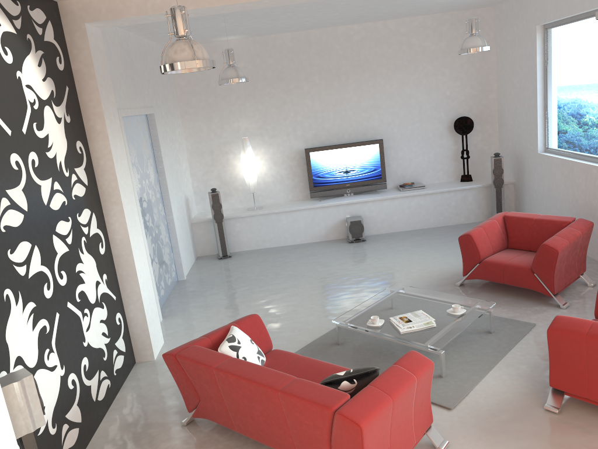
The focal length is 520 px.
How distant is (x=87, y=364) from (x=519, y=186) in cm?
710

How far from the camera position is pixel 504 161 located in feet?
29.6

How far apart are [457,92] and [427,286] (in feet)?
13.7

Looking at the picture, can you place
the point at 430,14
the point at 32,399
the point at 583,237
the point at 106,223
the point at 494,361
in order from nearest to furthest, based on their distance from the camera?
the point at 32,399 → the point at 494,361 → the point at 106,223 → the point at 583,237 → the point at 430,14

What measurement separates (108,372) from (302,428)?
7.48 ft

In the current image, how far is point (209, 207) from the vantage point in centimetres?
936

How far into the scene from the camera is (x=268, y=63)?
8798 mm

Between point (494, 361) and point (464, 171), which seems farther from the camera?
point (464, 171)

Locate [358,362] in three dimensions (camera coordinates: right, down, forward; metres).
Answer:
(0.55, 1.27, 4.79)

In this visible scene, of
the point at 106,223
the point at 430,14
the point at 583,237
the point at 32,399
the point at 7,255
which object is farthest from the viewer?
the point at 430,14

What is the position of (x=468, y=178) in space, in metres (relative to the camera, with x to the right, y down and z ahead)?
(2.96, -0.81, 9.06)

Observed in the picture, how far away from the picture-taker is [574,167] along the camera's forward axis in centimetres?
676

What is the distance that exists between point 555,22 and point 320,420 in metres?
6.46

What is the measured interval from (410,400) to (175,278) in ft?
16.7

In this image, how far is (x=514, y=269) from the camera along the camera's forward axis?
5.62 m

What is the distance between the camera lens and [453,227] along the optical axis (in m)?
8.77

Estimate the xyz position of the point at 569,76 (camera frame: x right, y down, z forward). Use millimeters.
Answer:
(3582, -1959, 6853)

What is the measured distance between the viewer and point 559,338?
3.66m

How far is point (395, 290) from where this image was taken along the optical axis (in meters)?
5.61

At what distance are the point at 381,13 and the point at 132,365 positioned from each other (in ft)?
19.7

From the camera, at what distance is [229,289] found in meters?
7.17

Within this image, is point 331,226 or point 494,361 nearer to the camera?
point 494,361

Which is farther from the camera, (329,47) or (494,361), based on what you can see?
(329,47)
